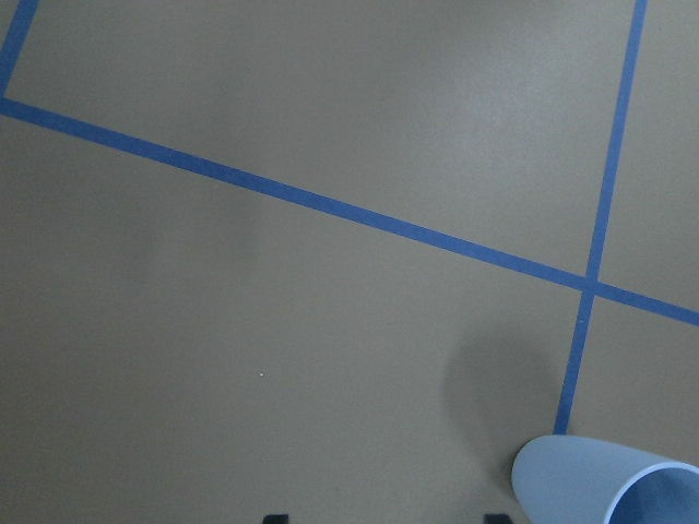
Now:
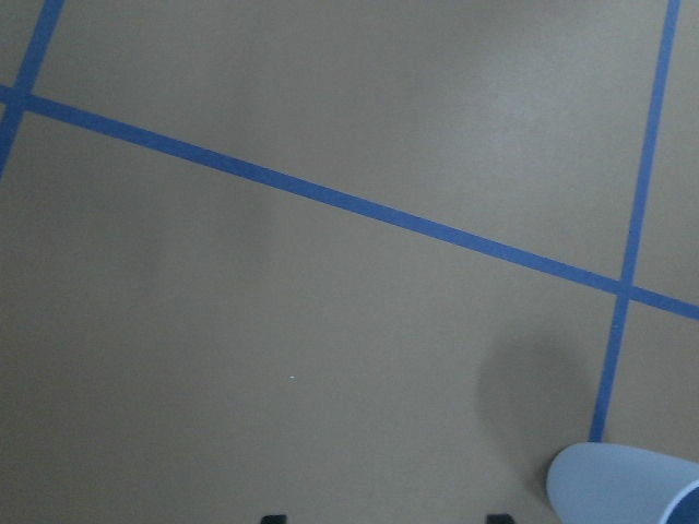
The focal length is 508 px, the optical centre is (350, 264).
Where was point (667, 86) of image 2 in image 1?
[634, 87]
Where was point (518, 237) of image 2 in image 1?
[486, 235]
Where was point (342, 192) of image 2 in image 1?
[313, 193]
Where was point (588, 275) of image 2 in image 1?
[554, 272]
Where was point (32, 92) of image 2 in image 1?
[5, 95]
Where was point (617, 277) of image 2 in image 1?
[583, 274]
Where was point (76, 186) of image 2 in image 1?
[51, 188]
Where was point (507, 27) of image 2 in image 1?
[476, 29]
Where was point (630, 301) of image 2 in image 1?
[595, 297]
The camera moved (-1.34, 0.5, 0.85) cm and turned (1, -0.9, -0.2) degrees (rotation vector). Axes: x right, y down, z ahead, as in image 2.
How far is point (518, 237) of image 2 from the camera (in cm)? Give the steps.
In image 1: (486, 235)
Lens distortion: small
With the camera's turn undone = (486, 235) rotated by (-1, 0.9, 0.2) degrees = (495, 244)
Shift in x = 495 - 518 = -23 px
Pixels from centre = 495 - 350 = 145 px
Depth = (focal length · move right - pixels from centre · move ahead) / shift = (508 · (-1.34) - 145 · 0.85) / (-23) = (-680.72 - 123.25) / (-23) = -803.97 / (-23) = 35.0 cm
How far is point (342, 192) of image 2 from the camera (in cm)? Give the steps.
In image 1: (313, 193)
Lens distortion: small
With the camera's turn undone = (313, 193) rotated by (-1, 0.9, 0.2) degrees = (321, 202)
Shift in x = 321 - 342 = -21 px
Pixels from centre = 321 - 350 = -29 px
Depth = (focal length · move right - pixels from centre · move ahead) / shift = (508 · (-1.34) - (-29) · 0.85) / (-21) = (-680.72 - (-24.65)) / (-21) = -656.07 / (-21) = 31.2 cm
